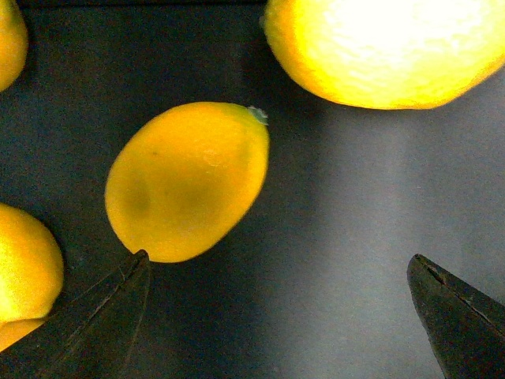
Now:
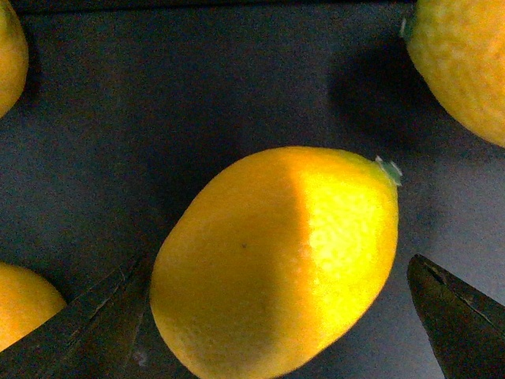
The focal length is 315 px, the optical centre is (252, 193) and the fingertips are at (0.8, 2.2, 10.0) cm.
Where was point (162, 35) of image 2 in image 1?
[124, 27]
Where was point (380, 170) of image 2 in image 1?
[250, 113]
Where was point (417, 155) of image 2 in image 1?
[288, 111]
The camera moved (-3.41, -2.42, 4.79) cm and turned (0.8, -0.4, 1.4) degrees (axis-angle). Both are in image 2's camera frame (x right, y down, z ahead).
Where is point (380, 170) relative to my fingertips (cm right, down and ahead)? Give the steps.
Match in image 1: (250, 113)
Lens distortion: small
Corrected for the turn = (250, 113) rotated by (-0.8, 0.4, -1.4) degrees = (250, 118)
Shift in x = 250 - 380 = -130 px
Pixels from centre = 250 - 252 = -2 px
Depth = (focal length × move right - pixels from centre × move ahead) / shift = (315 × (-3.41) - (-2) × 4.79) / (-130) = (-1074.15 - (-9.58)) / (-130) = -1064.57 / (-130) = 8.2 cm
Right of the camera = (x - centre x) × depth / focal length = (380 - 252) × 8.2 / 315 = 3.3 cm
Down from the camera = (y - centre y) × depth / focal length = (170 - 193) × 8.2 / 315 = -0.6 cm
Offset = (right, down, depth) - fingertips = (3.3, -0.6, 8.2) - (0.8, 2.2, 10.0) = (2.5, -2.8, -1.8) cm
Between the fingers? no
